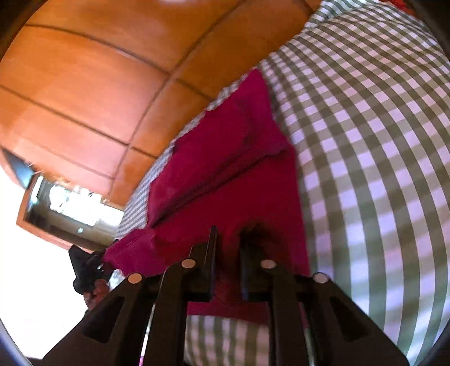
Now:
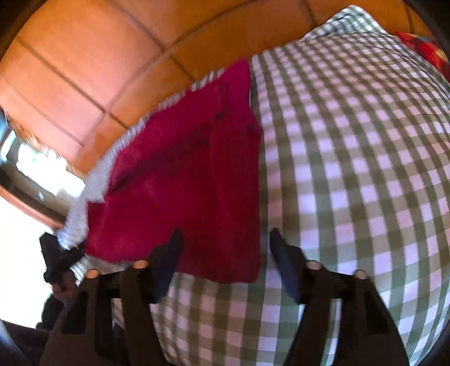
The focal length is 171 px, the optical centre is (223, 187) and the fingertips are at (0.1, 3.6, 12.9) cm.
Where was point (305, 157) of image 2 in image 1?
[348, 176]
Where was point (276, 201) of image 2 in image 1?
[324, 233]
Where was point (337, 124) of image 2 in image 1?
[374, 129]
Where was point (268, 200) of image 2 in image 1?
[315, 233]
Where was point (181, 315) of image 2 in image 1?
[238, 347]
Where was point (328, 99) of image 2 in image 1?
[356, 99]
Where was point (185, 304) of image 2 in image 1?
[242, 338]
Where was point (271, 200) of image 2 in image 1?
[318, 233]
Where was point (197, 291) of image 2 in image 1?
[253, 327]
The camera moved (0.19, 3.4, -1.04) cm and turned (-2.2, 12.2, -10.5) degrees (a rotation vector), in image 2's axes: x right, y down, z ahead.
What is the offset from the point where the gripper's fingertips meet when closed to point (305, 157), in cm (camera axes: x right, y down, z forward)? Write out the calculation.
Same point in image 1: (348, 176)
Lens distortion: too large to triangulate
Depth ≈ 15.9 cm
Right of the camera ≈ 8.4 cm
Down from the camera ≈ -3.1 cm
From the fingertips = (right, down, depth) − fingertips = (8.4, -3.1, 15.9) − (0.1, 3.6, 12.9) = (8.3, -6.7, 3.0) cm
Would the fingertips close on that exact spot? no
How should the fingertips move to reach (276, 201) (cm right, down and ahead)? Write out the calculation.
Same point in image 1: (324, 233)
Lens distortion: too large to triangulate
Depth ≈ 15.1 cm
Right of the camera = (x − centre x) × depth ÷ focal length = (276 − 223) × 15.1 ÷ 171 = 4.7 cm
Down from the camera = (y − centre y) × depth ÷ focal length = (201 − 187) × 15.1 ÷ 171 = 1.2 cm
From the fingertips = (right, down, depth) − fingertips = (4.7, 1.2, 15.1) − (0.1, 3.6, 12.9) = (4.6, -2.4, 2.2) cm
Would the fingertips close on that exact spot? no
